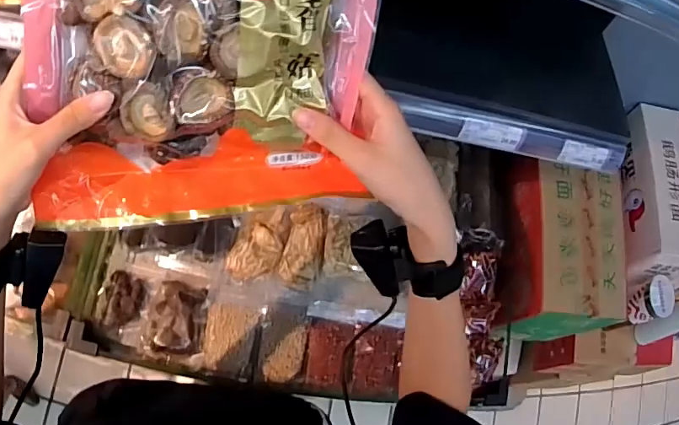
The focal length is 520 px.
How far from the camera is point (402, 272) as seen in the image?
17.13 inches

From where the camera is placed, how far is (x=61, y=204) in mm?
335

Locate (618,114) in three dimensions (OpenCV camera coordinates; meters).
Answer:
(0.474, -0.126, 0.767)

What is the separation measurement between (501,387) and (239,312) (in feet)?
1.525

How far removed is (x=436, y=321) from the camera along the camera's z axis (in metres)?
0.440

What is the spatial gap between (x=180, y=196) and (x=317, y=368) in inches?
20.11

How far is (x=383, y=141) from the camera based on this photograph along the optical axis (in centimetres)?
36.9

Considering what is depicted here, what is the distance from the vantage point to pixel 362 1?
1.146ft

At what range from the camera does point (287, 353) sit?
2.604ft

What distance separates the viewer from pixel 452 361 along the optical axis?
455 millimetres

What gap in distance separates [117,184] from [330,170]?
6.50 inches

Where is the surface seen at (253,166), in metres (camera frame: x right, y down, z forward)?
(-0.064, -0.034, 0.384)

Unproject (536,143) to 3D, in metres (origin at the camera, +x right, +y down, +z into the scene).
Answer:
(0.277, -0.079, 0.683)

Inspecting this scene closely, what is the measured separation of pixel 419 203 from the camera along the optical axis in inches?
15.05

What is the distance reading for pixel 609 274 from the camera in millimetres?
898
